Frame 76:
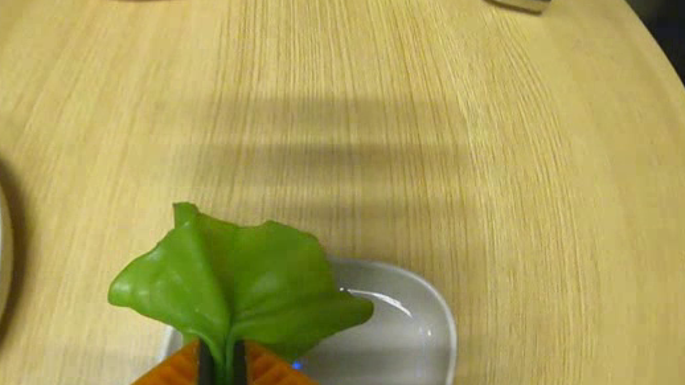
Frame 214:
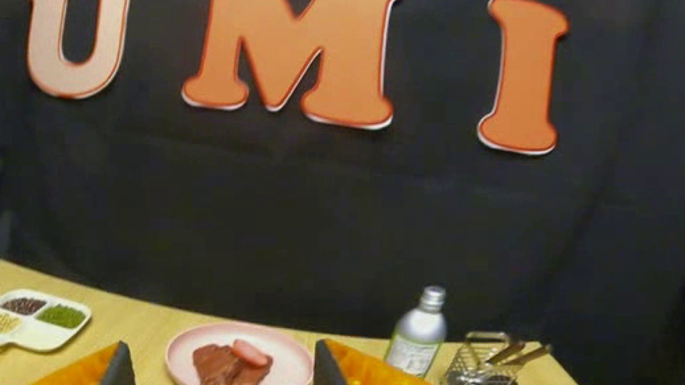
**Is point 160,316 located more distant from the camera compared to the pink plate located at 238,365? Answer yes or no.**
yes

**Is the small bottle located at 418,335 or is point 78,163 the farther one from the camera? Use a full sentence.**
Comparing point 78,163 and the small bottle located at 418,335, the more distant object is point 78,163.

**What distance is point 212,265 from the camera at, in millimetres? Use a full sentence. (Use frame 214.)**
The z-distance from the camera to point 212,265 is 812 millimetres.

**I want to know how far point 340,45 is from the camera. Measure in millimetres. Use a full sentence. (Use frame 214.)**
Measured from the camera, point 340,45 is 706 millimetres away.

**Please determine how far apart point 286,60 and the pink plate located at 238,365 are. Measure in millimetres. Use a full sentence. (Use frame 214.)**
Going straight from point 286,60 to the pink plate located at 238,365 covers 560 millimetres.

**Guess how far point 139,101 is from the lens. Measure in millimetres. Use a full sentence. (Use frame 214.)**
The range from the camera to point 139,101 is 757 millimetres.

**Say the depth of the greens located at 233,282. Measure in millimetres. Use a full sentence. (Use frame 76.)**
Along the camera's viewing axis, the greens located at 233,282 is 150 millimetres out.

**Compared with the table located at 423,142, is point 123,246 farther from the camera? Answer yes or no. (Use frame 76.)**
no

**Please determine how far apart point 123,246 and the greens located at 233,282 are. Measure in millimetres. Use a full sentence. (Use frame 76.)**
The 3D distance between point 123,246 and the greens located at 233,282 comes to 94 millimetres.

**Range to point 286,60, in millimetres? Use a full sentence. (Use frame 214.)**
In camera coordinates, point 286,60 has a depth of 716 millimetres.

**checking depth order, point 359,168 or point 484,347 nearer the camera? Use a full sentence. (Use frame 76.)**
Of point 359,168 and point 484,347, nearest the camera position is point 484,347.

